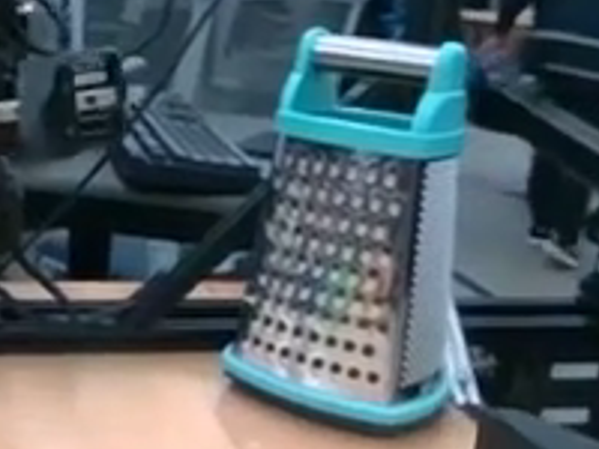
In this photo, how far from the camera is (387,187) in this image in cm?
65.3

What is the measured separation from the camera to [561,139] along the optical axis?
0.903 meters

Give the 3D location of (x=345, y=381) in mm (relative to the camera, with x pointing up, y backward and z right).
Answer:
(-106, -664, 28)

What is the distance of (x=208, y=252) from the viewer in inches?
30.06

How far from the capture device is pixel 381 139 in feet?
2.134

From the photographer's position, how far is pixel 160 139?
3.702 feet

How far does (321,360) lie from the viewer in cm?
67.3

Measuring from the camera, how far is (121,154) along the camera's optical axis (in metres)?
1.072

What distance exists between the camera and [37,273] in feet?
2.619

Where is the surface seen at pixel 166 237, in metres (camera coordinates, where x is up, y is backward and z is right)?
(-0.015, -1.064, -0.149)

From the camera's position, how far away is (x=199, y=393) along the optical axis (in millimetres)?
691

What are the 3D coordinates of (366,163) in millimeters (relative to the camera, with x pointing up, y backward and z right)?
(40, -661, 40)
